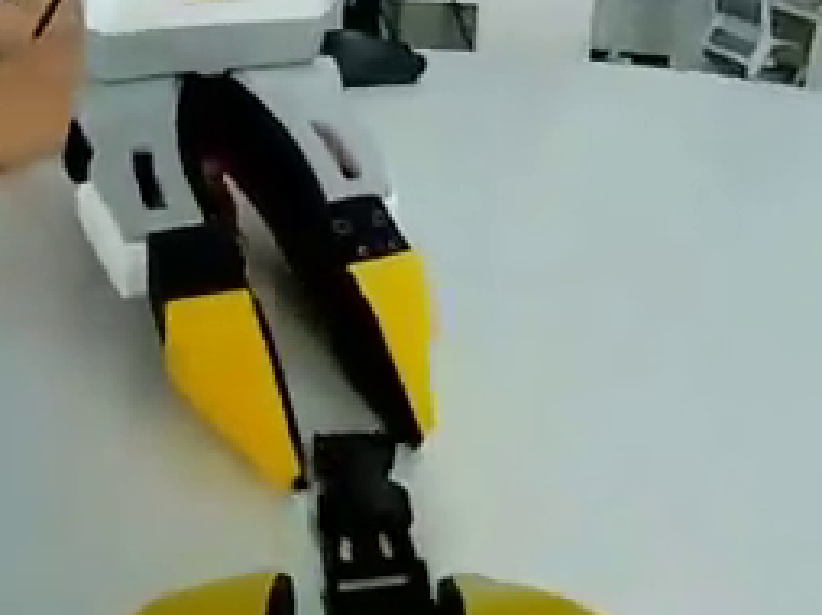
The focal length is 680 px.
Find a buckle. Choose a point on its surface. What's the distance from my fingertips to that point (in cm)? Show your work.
Where the fingertips would meet: at (434, 555), depth: about 12.8 cm
Buckle: at (370, 532), depth: about 13.7 cm
Forward = object depth - fingertip depth = 13.7 - 12.8 = 0.9 cm
Right of the fingertips: about -1.3 cm
Down from the fingertips: about -0.1 cm
Total distance = sqrt(forward^2 + right^2 + down^2) = sqrt(0.9^2 + (-1.3)^2 + (-0.1)^2) = 1.6 cm
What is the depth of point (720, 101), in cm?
54.2
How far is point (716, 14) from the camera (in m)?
2.734
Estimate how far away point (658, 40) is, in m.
3.734
